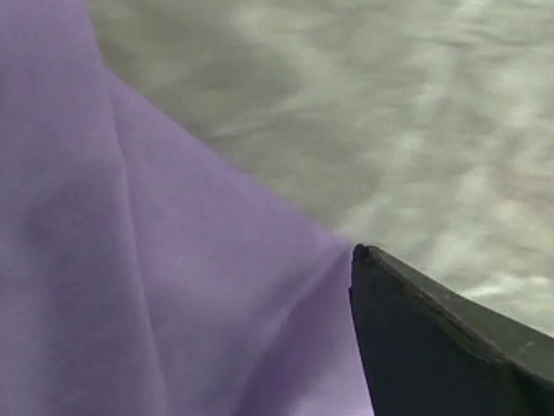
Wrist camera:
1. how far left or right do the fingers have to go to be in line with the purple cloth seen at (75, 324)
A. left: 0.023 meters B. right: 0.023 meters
A.
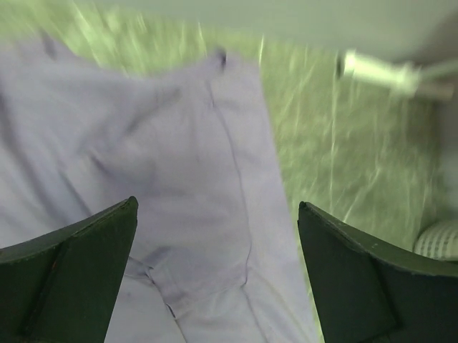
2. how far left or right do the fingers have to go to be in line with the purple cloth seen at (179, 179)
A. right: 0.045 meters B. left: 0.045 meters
B.
